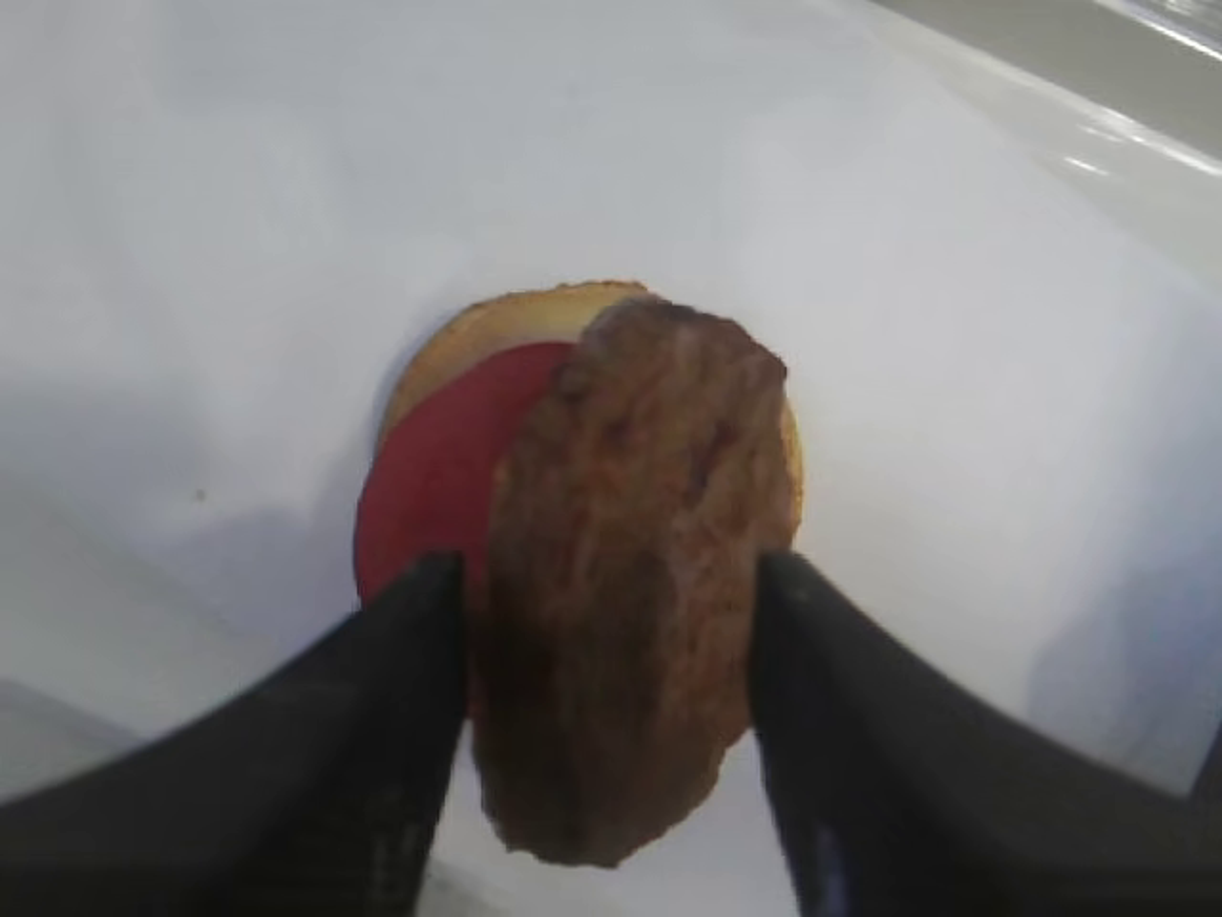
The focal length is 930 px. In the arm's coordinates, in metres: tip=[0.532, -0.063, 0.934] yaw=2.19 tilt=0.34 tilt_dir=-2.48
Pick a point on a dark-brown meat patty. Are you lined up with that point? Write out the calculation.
Dark-brown meat patty: pixel (631, 574)
Spot straight below the gripper: (612, 621)
Offset right in the picture ≈ 0.002 m
Offset up in the picture ≈ 0.007 m
Picture right, in the arm's axes = (cos(yaw), sin(yaw)) = (cos(2.19), sin(2.19)) = (-0.580, 0.814)
Picture up, in the arm's axes = (-sin(yaw), cos(yaw)) = (-0.814, -0.580)
Move = offset right · picture right + offset up · picture up = 0.002 · (-0.580, 0.814) + 0.007 · (-0.814, -0.580) = (-0.007, -0.002) m
New position = tip + move = (0.532, -0.063) + (-0.007, -0.002) = (0.525, -0.065) m
Length of the move = √((-0.007)² + (-0.002)²) = 0.007 m
Lined up (within 0.02 m)? 0.007 < 0.02, so yes
